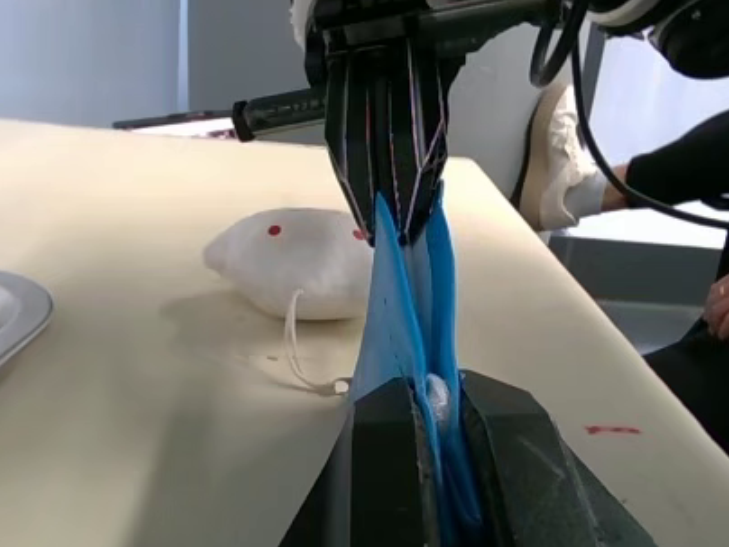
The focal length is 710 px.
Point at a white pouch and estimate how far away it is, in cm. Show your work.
Position in the image: (295, 260)
Edge pixels: (286, 208), (286, 315)
Apparent size = 315 - 208 = 107 px
True size ≈ 4.7 cm
Distance = focal length * true size / apparent size = 710 * 4.7 / 107 = 31.2 cm
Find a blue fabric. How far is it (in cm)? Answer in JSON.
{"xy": [405, 318], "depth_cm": 10.2}
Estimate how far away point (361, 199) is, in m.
0.196
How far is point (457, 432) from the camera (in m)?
0.082
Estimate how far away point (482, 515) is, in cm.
6.9
